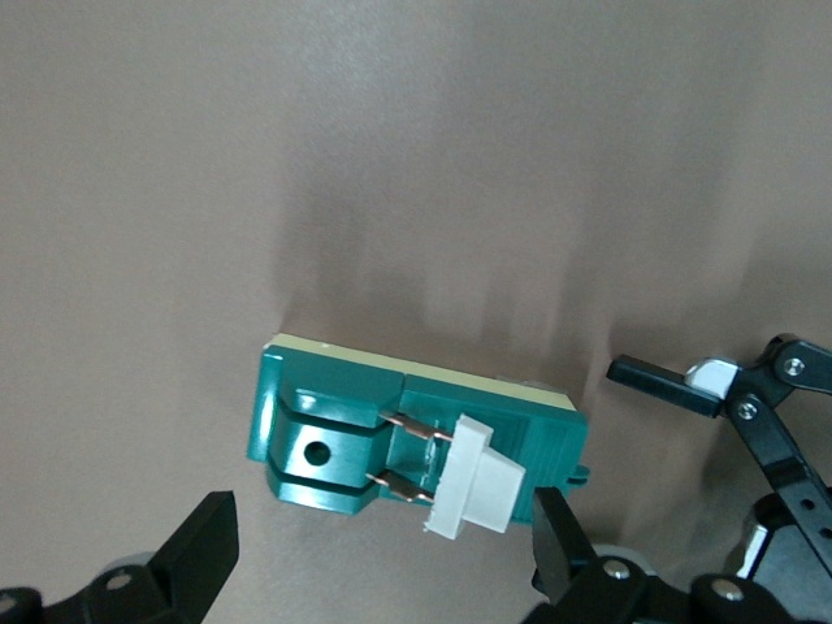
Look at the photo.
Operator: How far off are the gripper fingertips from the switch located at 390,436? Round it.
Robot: 2 centimetres.
